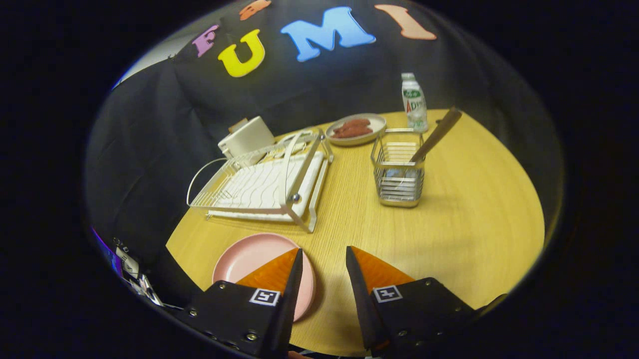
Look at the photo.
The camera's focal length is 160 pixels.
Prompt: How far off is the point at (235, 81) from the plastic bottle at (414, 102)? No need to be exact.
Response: It comes to 82 cm.

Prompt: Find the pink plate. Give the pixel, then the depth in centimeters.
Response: (249, 259), 25 cm

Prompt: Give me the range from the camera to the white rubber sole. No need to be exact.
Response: There isn't a white rubber sole in this view.

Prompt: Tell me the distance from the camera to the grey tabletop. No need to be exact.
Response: I can't tell, because I don't see any grey tabletop.

